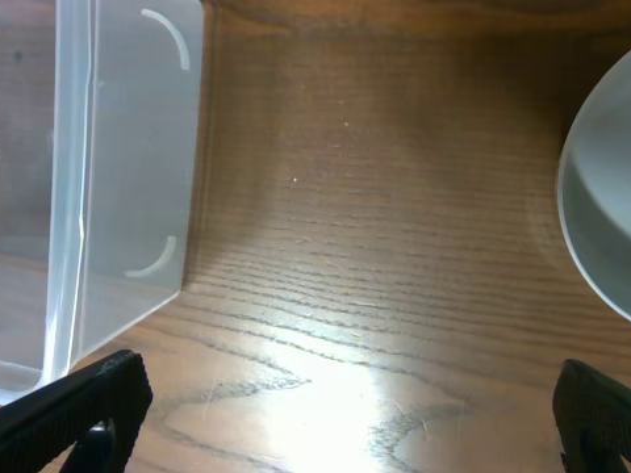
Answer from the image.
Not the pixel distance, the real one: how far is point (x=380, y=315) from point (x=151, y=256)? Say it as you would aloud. thirteen centimetres
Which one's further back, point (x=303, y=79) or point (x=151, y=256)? point (x=151, y=256)
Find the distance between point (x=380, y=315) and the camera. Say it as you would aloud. twenty-two centimetres
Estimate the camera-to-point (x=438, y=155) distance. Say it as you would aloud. twenty centimetres
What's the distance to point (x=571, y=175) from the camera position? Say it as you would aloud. nineteen centimetres
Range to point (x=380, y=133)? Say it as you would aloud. twenty-one centimetres
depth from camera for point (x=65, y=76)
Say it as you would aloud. fifteen centimetres
